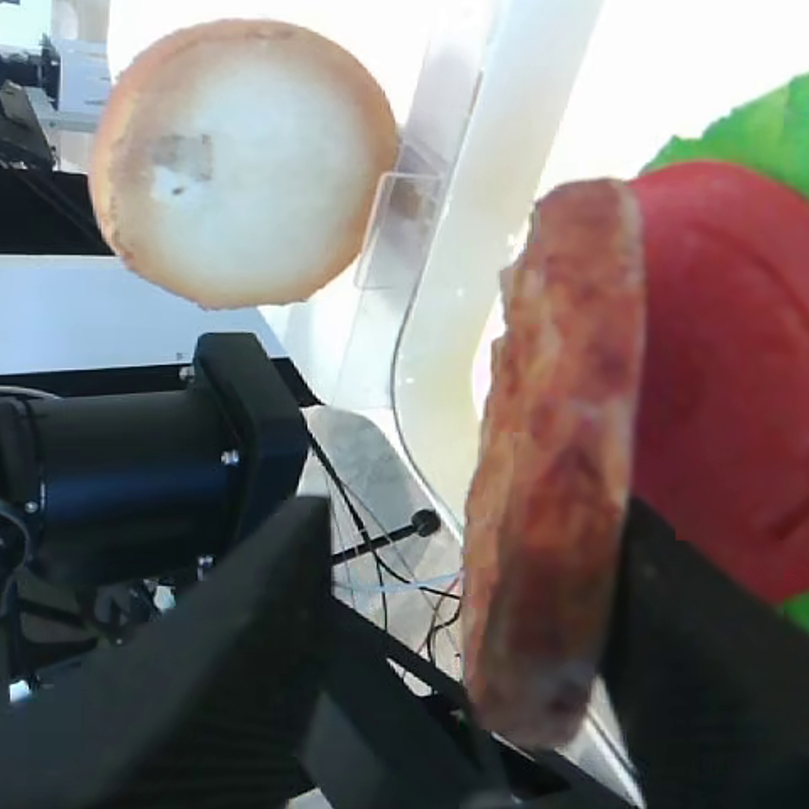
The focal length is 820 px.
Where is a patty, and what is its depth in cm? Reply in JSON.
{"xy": [551, 456], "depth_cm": 10.4}
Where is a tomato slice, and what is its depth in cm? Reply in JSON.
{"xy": [765, 379], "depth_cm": 14.2}
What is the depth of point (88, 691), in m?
0.070
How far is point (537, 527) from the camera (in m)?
0.103
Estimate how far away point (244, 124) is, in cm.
24.5
